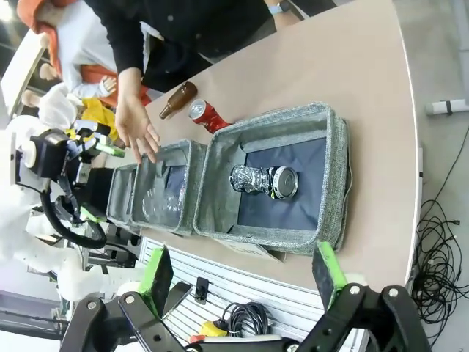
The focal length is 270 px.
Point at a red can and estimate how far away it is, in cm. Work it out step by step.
Pixel: (202, 113)
Edge pixels: (200, 124), (214, 110)
Apparent span = √((214 − 200)² + (124 − 110)²) = 20 px
Real span ≈ 4.5 cm
Depth = focal length × real span ÷ apparent span = 270 × 4.5 ÷ 20 = 60.8 cm
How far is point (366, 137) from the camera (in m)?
0.388
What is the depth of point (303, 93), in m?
0.513
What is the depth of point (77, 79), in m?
1.152
